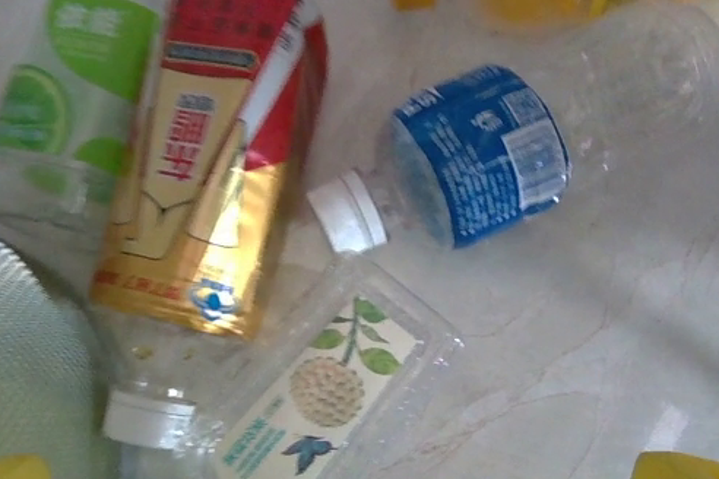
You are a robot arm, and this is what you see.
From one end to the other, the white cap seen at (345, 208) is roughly 3.0cm.
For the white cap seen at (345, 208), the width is 2.1cm.
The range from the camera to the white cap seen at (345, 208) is 21.4cm.
